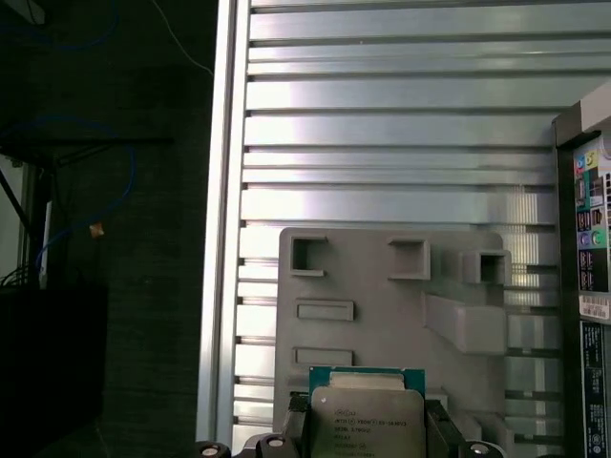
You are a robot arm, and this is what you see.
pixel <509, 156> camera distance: 38.2 centimetres
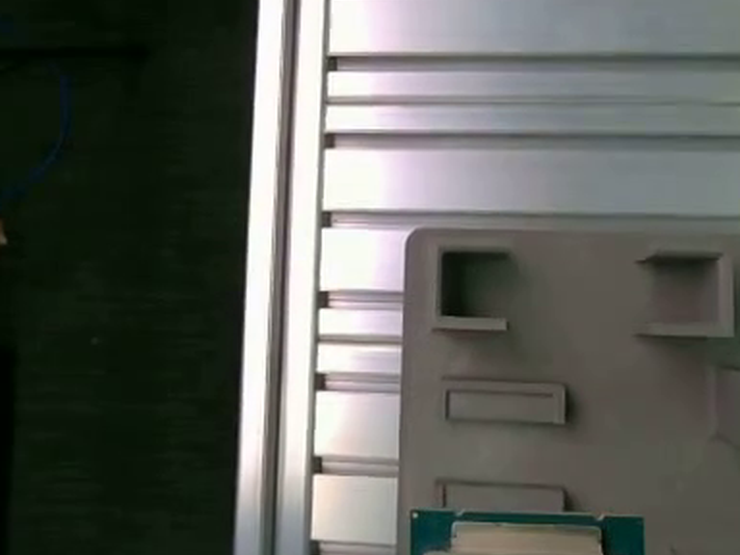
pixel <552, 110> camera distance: 37.9 centimetres
